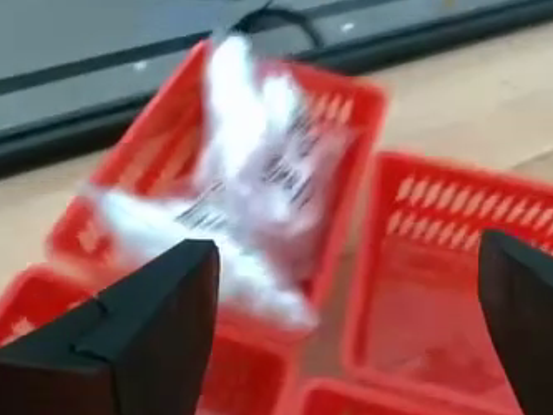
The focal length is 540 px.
Would the gripper have to move left or right to meet the white packets at pixel 244,175? Tell me briefly.
The white packets at pixel 244,175? left.

What's the camera depth reading for the white packets at pixel 244,175? No need to be exact. Tell me briefly.
Maybe 22 centimetres.

